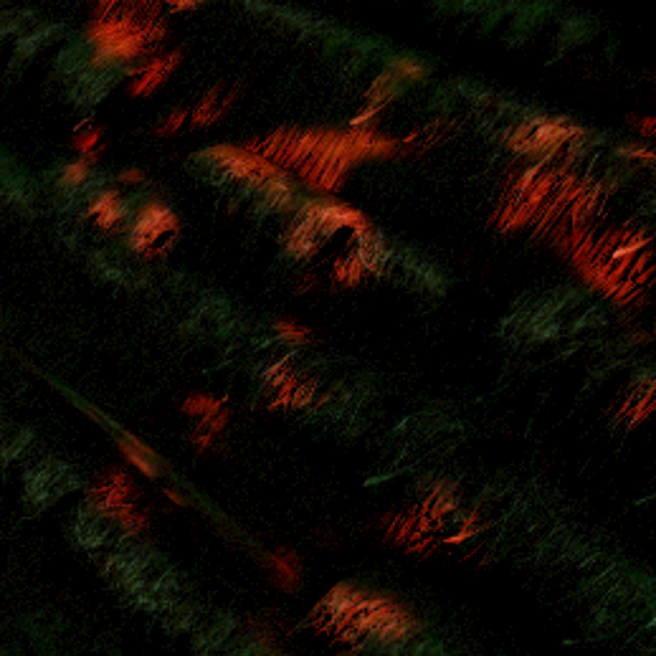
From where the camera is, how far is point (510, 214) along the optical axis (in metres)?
3.96

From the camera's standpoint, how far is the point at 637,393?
3315 millimetres

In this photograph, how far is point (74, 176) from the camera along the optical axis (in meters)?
4.64

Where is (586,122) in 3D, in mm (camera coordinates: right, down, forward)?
(1083, -834, 4038)

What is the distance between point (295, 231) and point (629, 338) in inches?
62.4

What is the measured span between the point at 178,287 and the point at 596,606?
93.9 inches

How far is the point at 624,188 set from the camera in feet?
12.5

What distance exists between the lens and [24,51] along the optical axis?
17.0 feet

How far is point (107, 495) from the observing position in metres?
3.57

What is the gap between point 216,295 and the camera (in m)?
4.06

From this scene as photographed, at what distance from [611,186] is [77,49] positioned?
3146 mm

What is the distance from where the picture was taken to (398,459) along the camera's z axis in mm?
3316

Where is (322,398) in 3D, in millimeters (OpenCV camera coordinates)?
(-39, 329, 3553)

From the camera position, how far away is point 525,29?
14.3ft

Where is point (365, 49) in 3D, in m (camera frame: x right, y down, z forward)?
(0.14, -1.33, 4.52)
